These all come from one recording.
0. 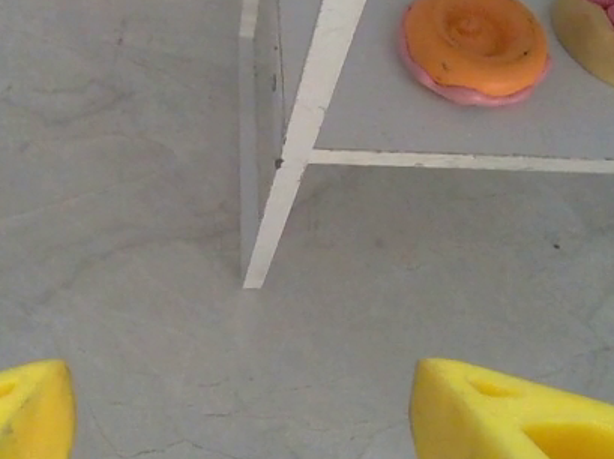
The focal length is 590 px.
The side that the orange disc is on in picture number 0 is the right.
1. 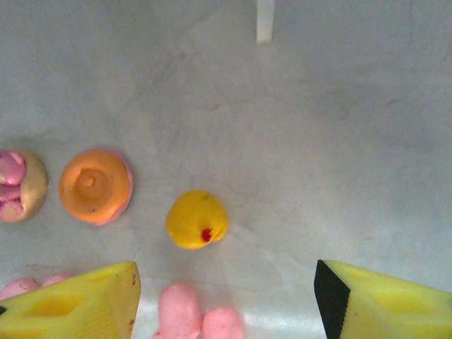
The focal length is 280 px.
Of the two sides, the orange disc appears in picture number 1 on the left.
